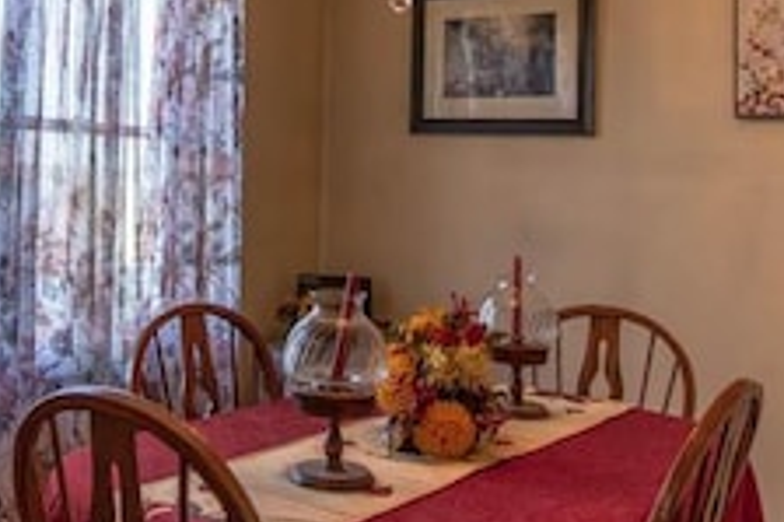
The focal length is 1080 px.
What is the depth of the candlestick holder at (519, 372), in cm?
241.2
